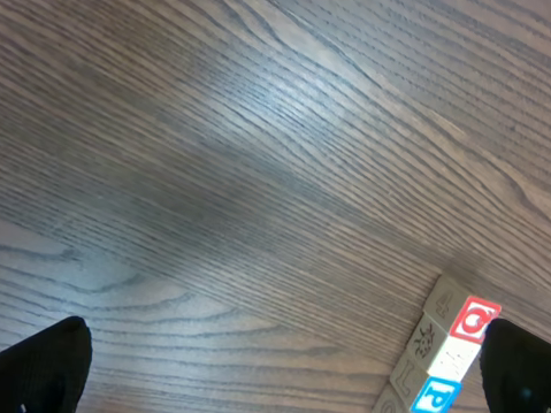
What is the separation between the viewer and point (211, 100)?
19.7 cm

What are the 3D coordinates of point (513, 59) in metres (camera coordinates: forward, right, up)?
(0.224, 0.145, 0.090)

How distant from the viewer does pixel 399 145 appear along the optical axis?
22.5cm

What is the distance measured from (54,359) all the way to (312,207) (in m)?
0.17

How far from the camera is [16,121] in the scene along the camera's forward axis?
0.18 meters

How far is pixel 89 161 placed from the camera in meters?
0.19

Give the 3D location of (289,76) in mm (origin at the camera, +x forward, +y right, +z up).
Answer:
(201, 8, 70)

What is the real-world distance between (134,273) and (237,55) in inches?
5.24

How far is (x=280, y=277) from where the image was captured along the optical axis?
0.768ft

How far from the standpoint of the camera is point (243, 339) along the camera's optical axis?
242 millimetres

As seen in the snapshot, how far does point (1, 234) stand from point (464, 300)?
0.27 metres

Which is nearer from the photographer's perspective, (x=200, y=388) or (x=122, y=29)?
(x=122, y=29)

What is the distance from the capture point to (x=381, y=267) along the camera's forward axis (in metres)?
0.25

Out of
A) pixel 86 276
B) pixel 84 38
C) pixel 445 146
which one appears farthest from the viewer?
pixel 445 146

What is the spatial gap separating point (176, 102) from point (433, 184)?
0.535 ft

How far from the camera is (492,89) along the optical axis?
0.23 m

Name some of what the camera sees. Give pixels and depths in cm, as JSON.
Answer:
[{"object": "whitish block", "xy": [452, 358], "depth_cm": 24.3}]

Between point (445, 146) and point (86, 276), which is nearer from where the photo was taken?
point (86, 276)
